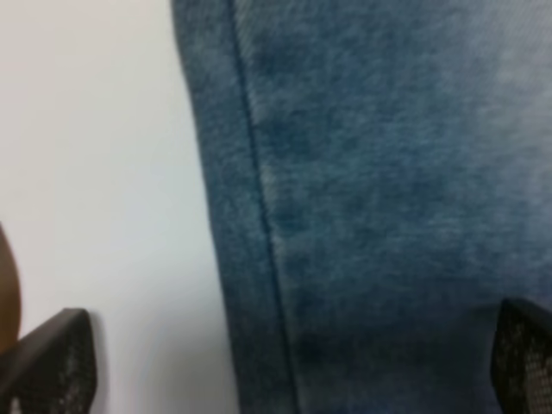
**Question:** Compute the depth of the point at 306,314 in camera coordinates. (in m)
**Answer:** 0.131

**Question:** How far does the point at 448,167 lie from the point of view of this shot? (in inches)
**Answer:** 4.8

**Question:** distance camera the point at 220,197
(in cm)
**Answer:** 12.1

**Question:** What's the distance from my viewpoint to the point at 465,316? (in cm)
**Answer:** 13.4

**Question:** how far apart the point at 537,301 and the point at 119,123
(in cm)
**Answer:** 10.9

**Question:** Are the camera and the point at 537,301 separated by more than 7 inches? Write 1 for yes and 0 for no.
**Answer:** 0

